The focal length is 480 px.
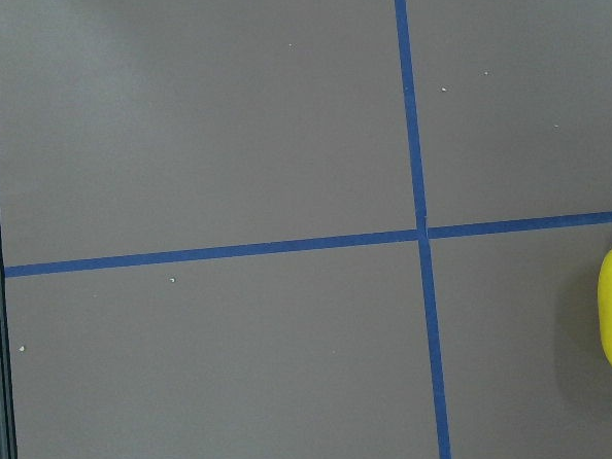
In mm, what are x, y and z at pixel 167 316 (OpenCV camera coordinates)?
(-128, 81, 447)

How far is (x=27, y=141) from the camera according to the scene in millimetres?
466

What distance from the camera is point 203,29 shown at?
1.475 ft

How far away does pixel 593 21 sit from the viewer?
41.1 cm

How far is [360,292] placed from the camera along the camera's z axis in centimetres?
42.8

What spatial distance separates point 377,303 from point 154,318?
0.207m

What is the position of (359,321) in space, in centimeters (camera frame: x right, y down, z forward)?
(4.7, 8.2, 42.7)

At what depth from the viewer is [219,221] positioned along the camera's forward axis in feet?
1.454

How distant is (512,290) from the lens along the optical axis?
41.3 centimetres

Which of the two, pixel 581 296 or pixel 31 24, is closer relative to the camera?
pixel 581 296

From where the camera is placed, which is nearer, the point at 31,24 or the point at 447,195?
the point at 447,195

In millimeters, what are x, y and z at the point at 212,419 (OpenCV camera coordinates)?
(-85, 173, 439)

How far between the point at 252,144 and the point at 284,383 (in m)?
0.219

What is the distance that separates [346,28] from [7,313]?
0.418 m

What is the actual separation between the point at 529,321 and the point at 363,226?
0.164 metres

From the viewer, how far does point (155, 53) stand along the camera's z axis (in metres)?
0.455

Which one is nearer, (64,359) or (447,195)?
(447,195)

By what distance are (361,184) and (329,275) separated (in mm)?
86

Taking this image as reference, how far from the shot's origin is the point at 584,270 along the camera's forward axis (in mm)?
406

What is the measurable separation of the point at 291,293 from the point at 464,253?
0.157 meters

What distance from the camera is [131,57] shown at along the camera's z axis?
0.457 m
